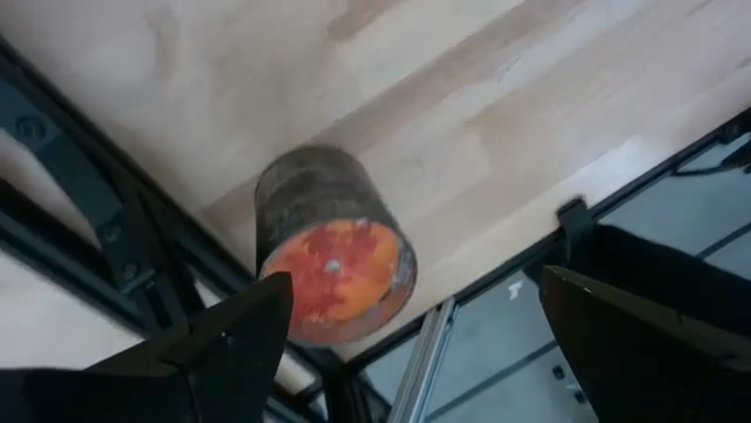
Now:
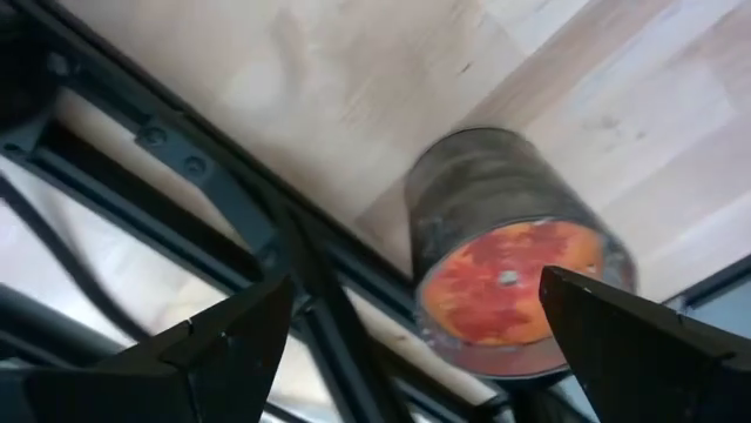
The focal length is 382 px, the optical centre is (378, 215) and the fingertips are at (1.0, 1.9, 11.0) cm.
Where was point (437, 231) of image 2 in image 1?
[283, 221]
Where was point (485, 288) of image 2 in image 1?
[315, 273]
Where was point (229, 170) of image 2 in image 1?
[73, 139]
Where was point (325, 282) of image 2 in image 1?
[170, 260]
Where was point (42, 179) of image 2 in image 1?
out of view
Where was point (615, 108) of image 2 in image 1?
[422, 152]
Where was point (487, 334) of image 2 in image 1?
[312, 311]
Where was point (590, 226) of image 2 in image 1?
[394, 231]
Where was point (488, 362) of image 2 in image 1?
[311, 336]
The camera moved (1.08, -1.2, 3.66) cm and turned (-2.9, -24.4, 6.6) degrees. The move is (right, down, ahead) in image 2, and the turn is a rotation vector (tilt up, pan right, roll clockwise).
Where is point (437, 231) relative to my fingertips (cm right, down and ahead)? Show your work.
In image 1: (283, 221)
Lens distortion: small
Corrected for the turn = (283, 221) rotated by (2.9, 24.4, -6.6) degrees = (448, 203)
Shift in y = 203 − 231 = -28 px
Pixels from centre = 203 − 215 = -12 px
Depth = (focal length × move down − pixels from centre × move ahead) ÷ shift = (382 × (-1.2) − (-12) × 3.66) ÷ (-28) = (-458.4 − (-43.92)) ÷ (-28) = -414.48 ÷ (-28) = 14.8 cm
Right of the camera = (x − centre x) × depth ÷ focal length = (437 − 378) × 14.8 ÷ 382 = 2.3 cm
Down from the camera = (y − centre y) × depth ÷ focal length = (231 − 215) × 14.8 ÷ 382 = 0.6 cm
From the fingertips = (right, down, depth) − fingertips = (2.3, 0.6, 14.8) − (1.0, 1.9, 11.0) = (1.3, -1.3, 3.8) cm
Is that point where the fingertips would close? no
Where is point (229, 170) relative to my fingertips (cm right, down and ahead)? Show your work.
In image 1: (73, 139)
Lens distortion: small
Corrected for the turn = (73, 139) rotated by (2.9, 24.4, -6.6) degrees = (274, 156)
Shift in x = 274 − 229 = 45 px
Pixels from centre = 274 − 378 = -104 px
Depth = (focal length × move right − pixels from centre × move ahead) ÷ shift = (382 × 1.08 − (-104) × 3.66) ÷ 45 = (412.56 − (-380.64)) ÷ 45 = 793.2 ÷ 45 = 17.6 cm
Right of the camera = (x − centre x) × depth ÷ focal length = (229 − 378) × 17.6 ÷ 382 = -6.9 cm
Down from the camera = (y − centre y) × depth ÷ focal length = (170 − 215) × 17.6 ÷ 382 = -2.1 cm
From the fingertips = (right, down, depth) − fingertips = (-6.9, -2.1, 17.6) − (1.0, 1.9, 11.0) = (-7.9, -4.0, 6.6) cm
Is that point where the fingertips would close? no
